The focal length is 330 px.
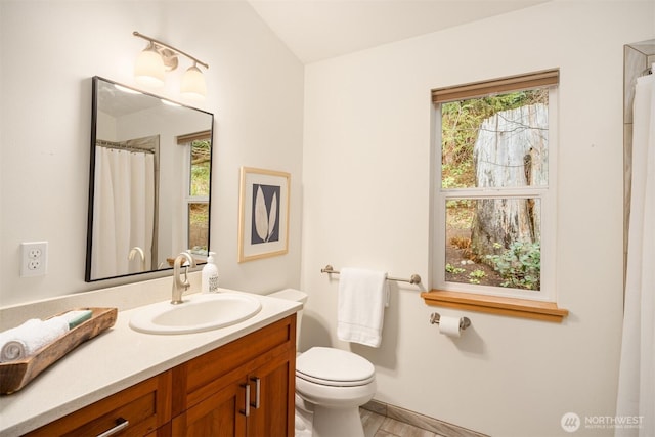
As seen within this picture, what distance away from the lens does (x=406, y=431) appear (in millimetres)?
1973

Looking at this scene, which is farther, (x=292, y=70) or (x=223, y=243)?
(x=292, y=70)

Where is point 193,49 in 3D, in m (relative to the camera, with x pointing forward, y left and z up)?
(1.65, 0.66, 0.84)

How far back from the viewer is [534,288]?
6.10 ft

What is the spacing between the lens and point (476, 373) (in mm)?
1868

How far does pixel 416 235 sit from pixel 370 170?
51 centimetres

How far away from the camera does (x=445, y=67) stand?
6.47ft

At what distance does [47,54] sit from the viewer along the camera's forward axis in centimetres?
113

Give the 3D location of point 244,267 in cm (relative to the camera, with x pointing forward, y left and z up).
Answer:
(200, 50, -29)

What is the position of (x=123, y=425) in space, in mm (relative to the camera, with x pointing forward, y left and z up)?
(819, 501, -507)

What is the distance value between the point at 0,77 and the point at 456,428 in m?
2.54

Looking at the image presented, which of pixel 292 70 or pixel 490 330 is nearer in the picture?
pixel 490 330

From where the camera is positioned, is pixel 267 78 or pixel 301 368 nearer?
pixel 301 368

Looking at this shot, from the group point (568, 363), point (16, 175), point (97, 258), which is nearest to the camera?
point (16, 175)

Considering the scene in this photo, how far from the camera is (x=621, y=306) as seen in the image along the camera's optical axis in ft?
5.11

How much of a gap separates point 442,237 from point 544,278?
1.90 ft

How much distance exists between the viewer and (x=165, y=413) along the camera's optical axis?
0.93 m

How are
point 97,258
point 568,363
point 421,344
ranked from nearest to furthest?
point 97,258 → point 568,363 → point 421,344

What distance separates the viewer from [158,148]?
150 cm

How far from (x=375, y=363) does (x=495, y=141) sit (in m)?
1.57

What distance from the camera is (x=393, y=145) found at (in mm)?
2107

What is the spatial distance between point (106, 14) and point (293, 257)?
1654 mm

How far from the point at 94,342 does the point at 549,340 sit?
198 centimetres
